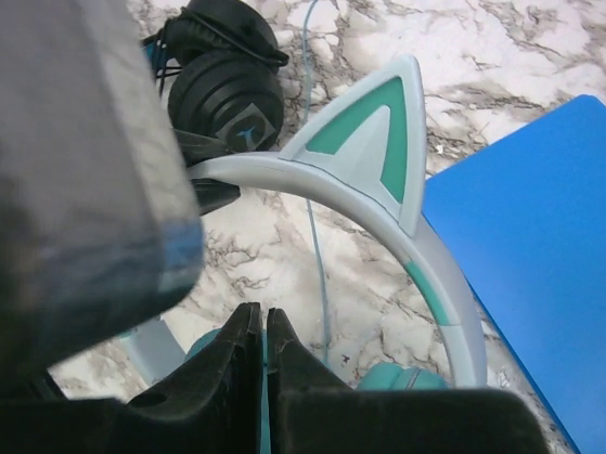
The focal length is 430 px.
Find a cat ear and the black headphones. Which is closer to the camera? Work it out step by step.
Cat ear: pixel (365, 138), depth ~ 13.2 cm
Black headphones: pixel (226, 94), depth ~ 32.8 cm
Compare the depths: 13.2 < 32.8
Closer: cat ear
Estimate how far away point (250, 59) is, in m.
0.348
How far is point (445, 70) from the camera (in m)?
0.381
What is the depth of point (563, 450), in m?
0.285
